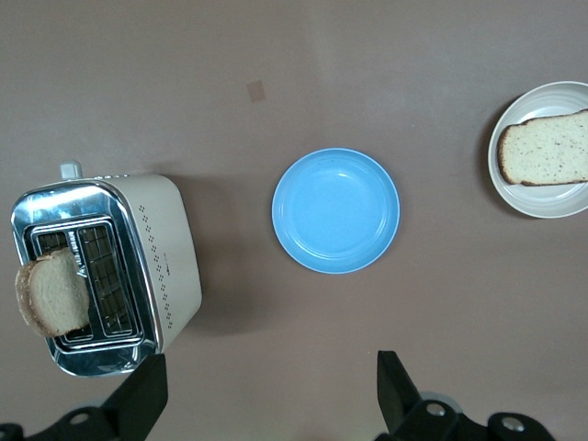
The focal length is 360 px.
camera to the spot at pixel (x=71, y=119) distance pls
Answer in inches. Roughly 23 in.
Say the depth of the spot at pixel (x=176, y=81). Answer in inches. Looks like 22 in.
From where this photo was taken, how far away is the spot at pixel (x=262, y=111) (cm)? 56 cm from the camera.
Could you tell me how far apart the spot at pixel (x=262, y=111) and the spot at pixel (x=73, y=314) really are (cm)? It's about 39 cm.
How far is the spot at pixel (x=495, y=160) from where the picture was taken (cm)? It's about 54 cm away.
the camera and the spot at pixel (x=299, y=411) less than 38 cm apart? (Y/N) N
